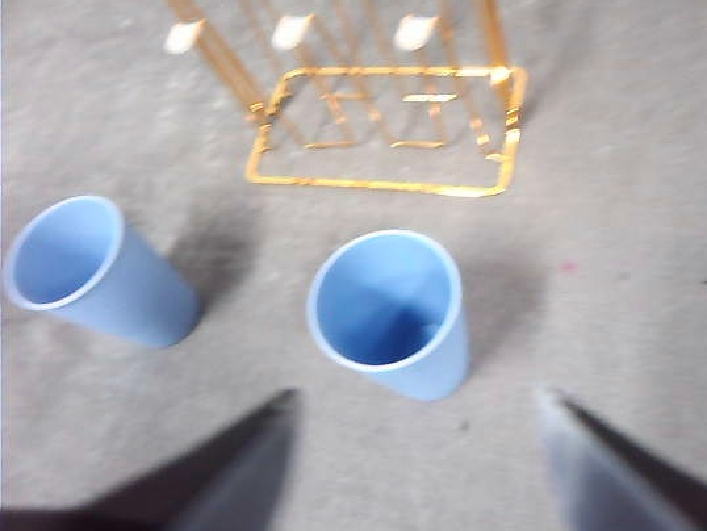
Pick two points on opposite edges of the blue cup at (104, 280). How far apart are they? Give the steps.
Actual span ≈ 7.5 cm
Edge pixels: (90, 328), (124, 218)
Span in the image = √((124 - 90)² + (328 - 218)²) = 115 px
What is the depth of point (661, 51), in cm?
47.9
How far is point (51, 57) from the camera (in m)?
0.667
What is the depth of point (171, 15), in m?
0.651
